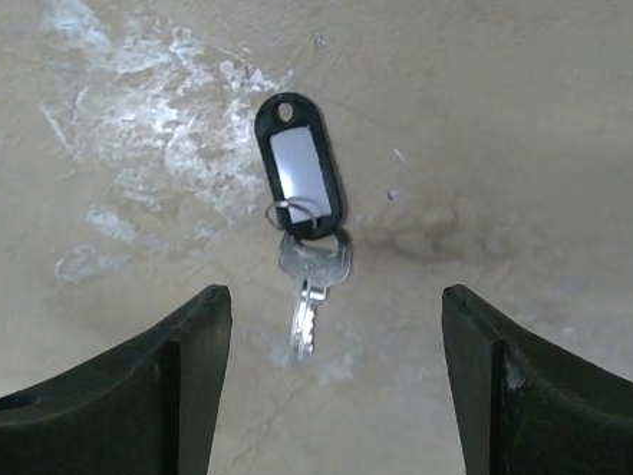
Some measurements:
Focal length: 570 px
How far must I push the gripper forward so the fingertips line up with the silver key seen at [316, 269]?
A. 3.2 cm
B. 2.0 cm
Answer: A
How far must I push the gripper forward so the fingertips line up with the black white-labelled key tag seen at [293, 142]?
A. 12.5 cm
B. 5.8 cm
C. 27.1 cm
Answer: B
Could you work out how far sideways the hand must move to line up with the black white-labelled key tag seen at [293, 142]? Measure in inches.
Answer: Left: 0.5 in.
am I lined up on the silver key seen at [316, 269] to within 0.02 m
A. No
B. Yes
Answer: A
